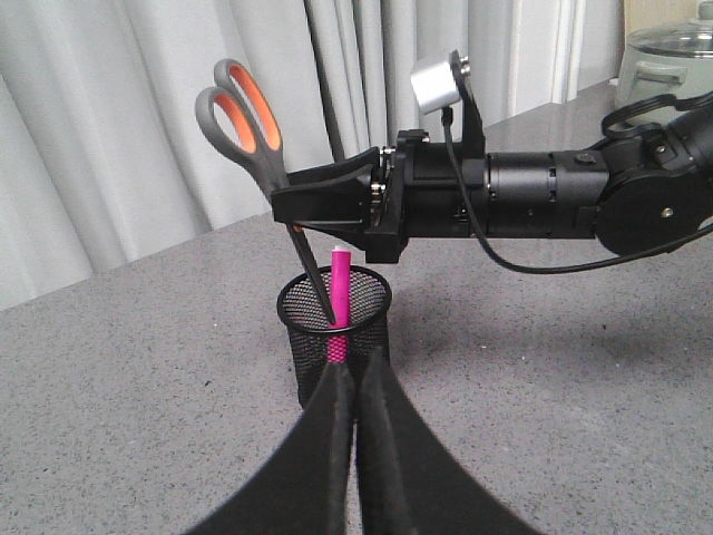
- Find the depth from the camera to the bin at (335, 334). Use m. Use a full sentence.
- The depth of the bin at (335, 334) is 0.391 meters.
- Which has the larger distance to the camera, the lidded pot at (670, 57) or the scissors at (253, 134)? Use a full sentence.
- For the lidded pot at (670, 57) versus the scissors at (253, 134), the deeper object is the lidded pot.
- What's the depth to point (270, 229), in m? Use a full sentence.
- The range from the camera to point (270, 229) is 0.728 meters.
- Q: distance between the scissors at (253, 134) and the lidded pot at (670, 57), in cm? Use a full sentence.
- Measured point to point, the scissors at (253, 134) and the lidded pot at (670, 57) are 74.4 centimeters apart.
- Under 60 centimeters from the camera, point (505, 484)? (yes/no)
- Yes
